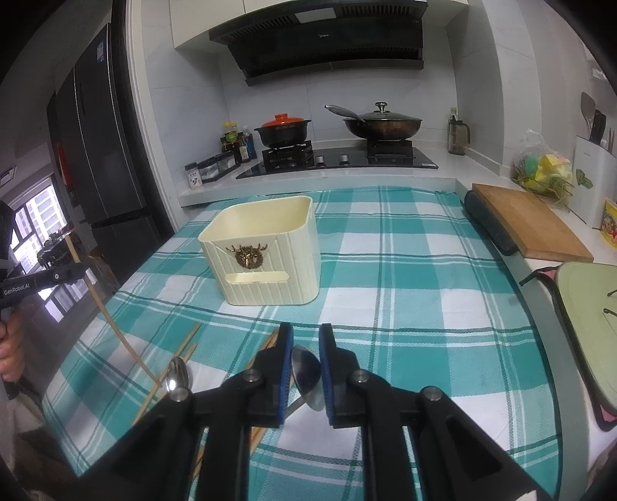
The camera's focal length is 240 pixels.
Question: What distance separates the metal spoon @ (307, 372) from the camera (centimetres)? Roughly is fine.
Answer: 11

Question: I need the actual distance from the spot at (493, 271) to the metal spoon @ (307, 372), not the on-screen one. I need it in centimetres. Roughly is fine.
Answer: 41

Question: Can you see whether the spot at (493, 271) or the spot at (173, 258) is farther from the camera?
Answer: spot at (173, 258)

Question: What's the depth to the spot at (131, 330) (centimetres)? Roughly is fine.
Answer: 35

